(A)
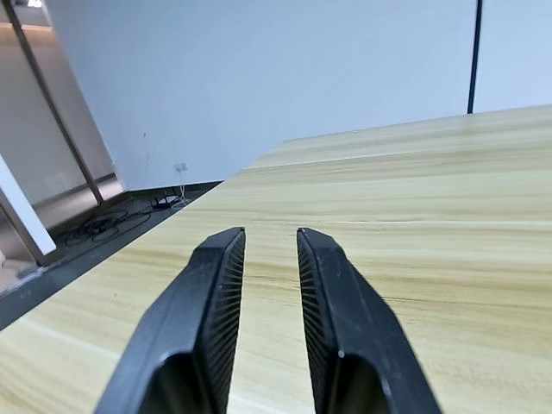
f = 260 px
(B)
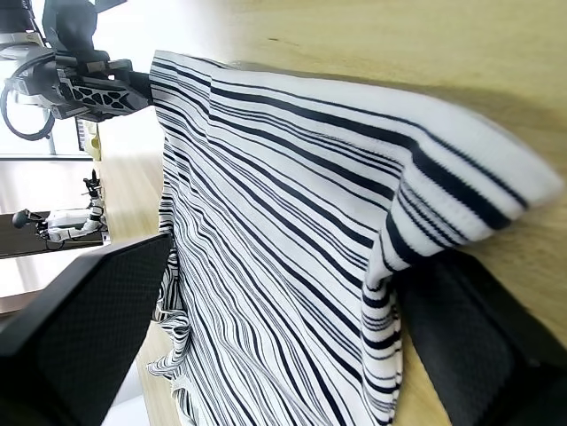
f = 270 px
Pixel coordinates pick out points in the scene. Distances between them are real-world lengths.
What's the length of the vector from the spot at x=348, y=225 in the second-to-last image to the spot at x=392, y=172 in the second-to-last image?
That's roughly 7.3 inches.
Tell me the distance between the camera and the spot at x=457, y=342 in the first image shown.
It's 6.1 inches away.
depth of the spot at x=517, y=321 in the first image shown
Around 6.2 inches.
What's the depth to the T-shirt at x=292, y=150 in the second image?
About 4.7 inches.
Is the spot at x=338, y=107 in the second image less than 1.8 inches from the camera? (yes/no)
No
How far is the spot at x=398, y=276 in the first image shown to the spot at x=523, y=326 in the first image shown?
That's roughly 3.1 inches.
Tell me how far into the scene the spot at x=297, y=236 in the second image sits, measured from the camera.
Somewhere near 4.9 inches.
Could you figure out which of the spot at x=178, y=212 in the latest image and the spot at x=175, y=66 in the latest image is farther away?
the spot at x=178, y=212 in the latest image
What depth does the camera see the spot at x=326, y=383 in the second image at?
The spot at x=326, y=383 in the second image sits about 4.8 inches away.
